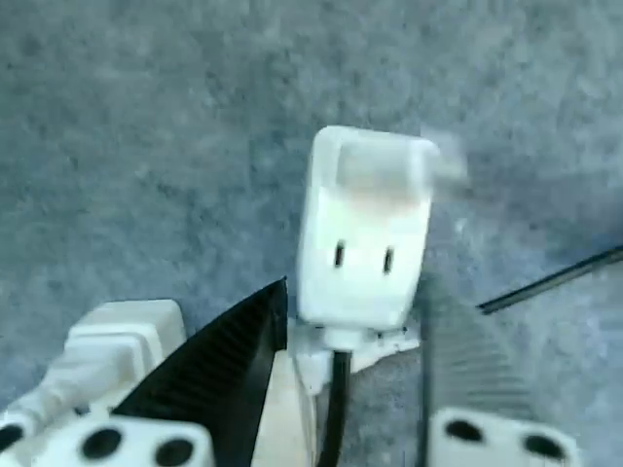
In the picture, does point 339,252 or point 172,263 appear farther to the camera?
point 172,263

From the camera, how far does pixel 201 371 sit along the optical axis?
94 millimetres

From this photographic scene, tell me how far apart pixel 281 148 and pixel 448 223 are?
5.3 cm

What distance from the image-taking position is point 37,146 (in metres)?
0.135

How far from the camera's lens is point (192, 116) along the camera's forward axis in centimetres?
12.7

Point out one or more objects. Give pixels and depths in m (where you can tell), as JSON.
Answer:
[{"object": "white outlet socket", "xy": [365, 229], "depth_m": 0.104}, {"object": "black cord", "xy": [336, 410]}]

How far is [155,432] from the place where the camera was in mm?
74

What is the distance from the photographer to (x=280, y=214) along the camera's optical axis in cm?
13.3

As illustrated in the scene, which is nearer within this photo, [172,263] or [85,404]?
[85,404]

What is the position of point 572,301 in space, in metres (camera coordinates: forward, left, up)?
(0.131, -0.077, -0.020)

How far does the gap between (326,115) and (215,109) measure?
1.25 inches

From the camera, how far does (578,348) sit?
0.444 ft

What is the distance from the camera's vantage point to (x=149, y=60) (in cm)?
12.3

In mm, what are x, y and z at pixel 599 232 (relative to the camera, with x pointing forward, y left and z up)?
(124, -81, 1)

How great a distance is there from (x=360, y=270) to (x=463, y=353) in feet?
0.098

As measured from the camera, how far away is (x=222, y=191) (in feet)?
0.436

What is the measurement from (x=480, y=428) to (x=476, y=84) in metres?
0.085

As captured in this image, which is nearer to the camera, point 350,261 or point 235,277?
point 350,261
